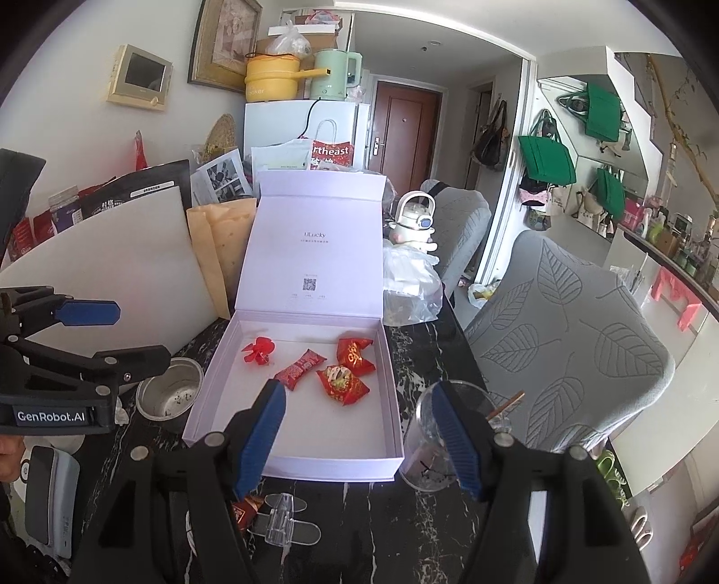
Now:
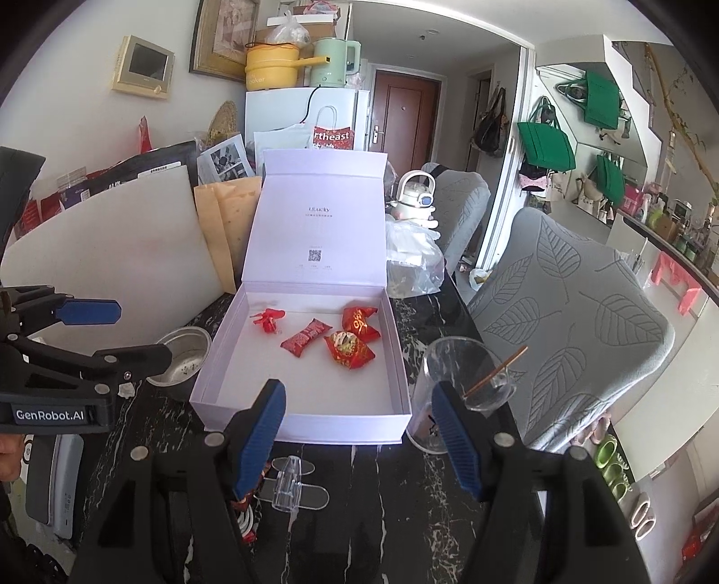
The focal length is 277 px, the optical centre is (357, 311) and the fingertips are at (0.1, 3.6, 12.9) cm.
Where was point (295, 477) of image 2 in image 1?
[287, 514]
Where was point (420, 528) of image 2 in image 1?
[410, 563]
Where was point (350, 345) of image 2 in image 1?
[344, 380]
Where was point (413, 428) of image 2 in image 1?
[406, 467]
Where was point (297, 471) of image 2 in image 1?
[290, 508]
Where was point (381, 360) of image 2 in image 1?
[376, 395]
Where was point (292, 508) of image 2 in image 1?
[285, 544]
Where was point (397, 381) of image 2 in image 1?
[390, 417]
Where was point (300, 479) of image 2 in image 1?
[293, 516]
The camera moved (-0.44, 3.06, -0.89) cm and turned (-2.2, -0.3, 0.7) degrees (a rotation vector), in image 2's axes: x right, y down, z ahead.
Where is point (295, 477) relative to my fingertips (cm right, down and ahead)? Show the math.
Match in image 1: (287, 514)
Lens distortion: too large to triangulate
Depth by eye ≈ 22.1 cm
Right of the camera ≈ -5.8 cm
Down from the camera ≈ 15.6 cm
Offset = (right, down, depth) - fingertips = (-5.8, 15.6, 22.1) - (0.1, 3.6, 12.9) = (-5.9, 12.0, 9.2) cm
If I closed now, would that point be between the fingertips? no
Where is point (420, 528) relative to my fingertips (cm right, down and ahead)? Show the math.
Match in image 1: (410, 563)
Lens distortion: too large to triangulate
Depth by eye ≈ 20.0 cm
Right of the camera ≈ 6.0 cm
Down from the camera ≈ 20.9 cm
Offset = (right, down, depth) - fingertips = (6.0, 20.9, 20.0) - (0.1, 3.6, 12.9) = (5.9, 17.3, 7.1) cm
If I closed now, would that point be between the fingertips? no
